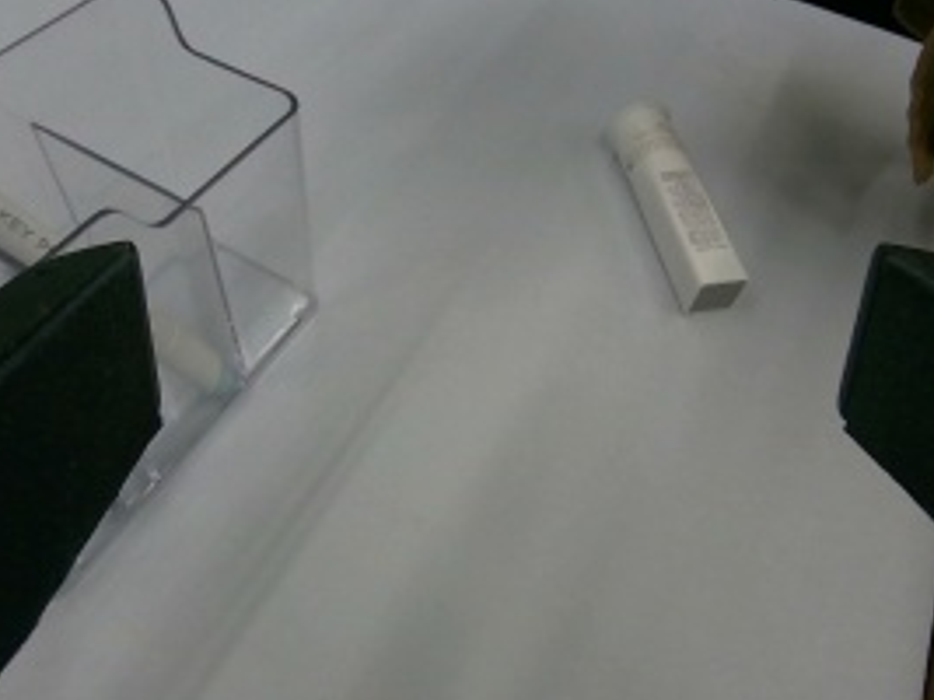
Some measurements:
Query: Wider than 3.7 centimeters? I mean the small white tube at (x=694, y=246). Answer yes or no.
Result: No
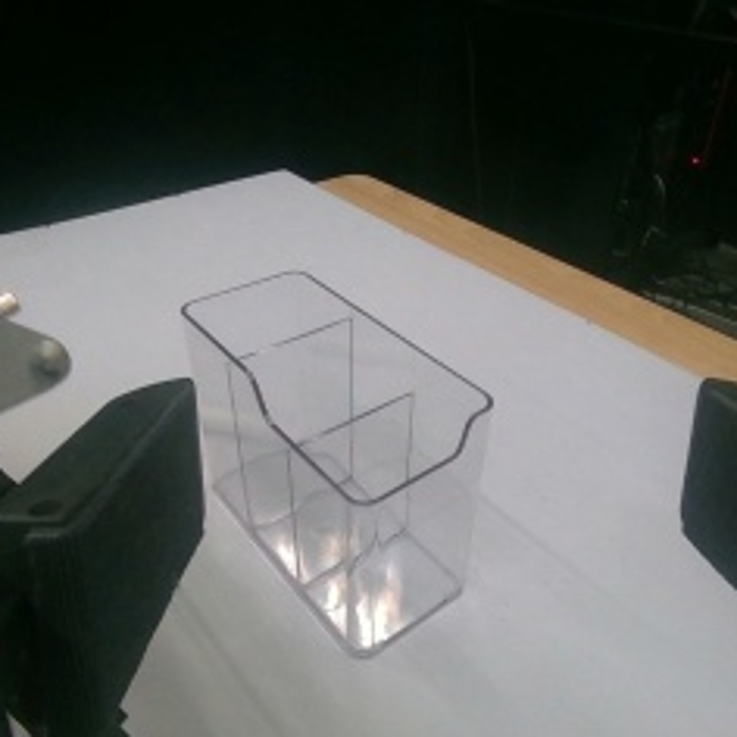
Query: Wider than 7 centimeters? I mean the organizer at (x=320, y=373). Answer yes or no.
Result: Yes
